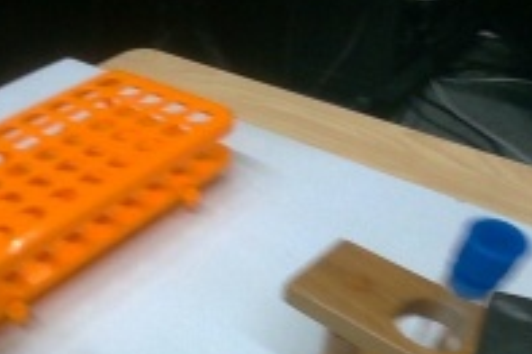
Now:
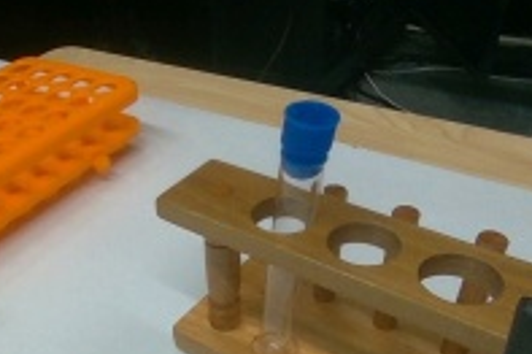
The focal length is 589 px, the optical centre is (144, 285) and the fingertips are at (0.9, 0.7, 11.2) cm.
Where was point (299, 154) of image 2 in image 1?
[472, 278]
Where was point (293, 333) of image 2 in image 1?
out of view
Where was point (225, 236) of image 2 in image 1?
[358, 335]
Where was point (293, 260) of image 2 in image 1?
out of view
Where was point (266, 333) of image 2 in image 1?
out of view
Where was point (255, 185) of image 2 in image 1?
[398, 281]
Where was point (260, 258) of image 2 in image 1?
out of view
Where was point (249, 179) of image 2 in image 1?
[392, 273]
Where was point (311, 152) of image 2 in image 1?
[488, 279]
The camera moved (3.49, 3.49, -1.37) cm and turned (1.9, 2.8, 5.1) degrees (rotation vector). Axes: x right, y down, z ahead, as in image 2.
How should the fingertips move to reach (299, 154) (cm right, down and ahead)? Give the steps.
Same point in image 1: (472, 278)
Lens distortion: small
Without the rotation = (472, 278) rotated by (-1.9, -2.8, -5.1) degrees = (434, 270)
Parallax in x = 434 - 299 = 135 px
Pixels from centre = 434 - 144 = 290 px
Depth = (focal length * move right - pixels from centre * move ahead) / parallax = (589 * 3.49 - 290 * (-1.37)) / 135 = (2055.61 - (-397.3)) / 135 = 2452.91 / 135 = 18.2 cm
Right of the camera = (x - centre x) * depth / focal length = (299 - 144) * 18.2 / 589 = 4.8 cm
Down from the camera = (y - centre y) * depth / focal length = (154 - 285) * 18.2 / 589 = -4.0 cm
Offset = (right, down, depth) - fingertips = (4.8, -4.0, 18.2) - (0.9, 0.7, 11.2) = (3.9, -4.7, 7.0) cm
Would the fingertips close on that exact spot? no
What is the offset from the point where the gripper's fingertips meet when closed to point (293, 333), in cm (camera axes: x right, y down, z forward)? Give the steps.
Same point in image 1: out of view, so can't triangulate
Depth: about 25.3 cm
Right of the camera = (x - centre x) * depth / focal length = (293 - 144) * 25.3 / 589 = 6.4 cm
Down from the camera = (y - centre y) * depth / focal length = (333 - 285) * 25.3 / 589 = 2.1 cm
Offset = (right, down, depth) - fingertips = (6.4, 2.1, 25.3) - (0.9, 0.7, 11.2) = (5.5, 1.4, 14.1) cm
Would the fingertips close on that exact spot? no
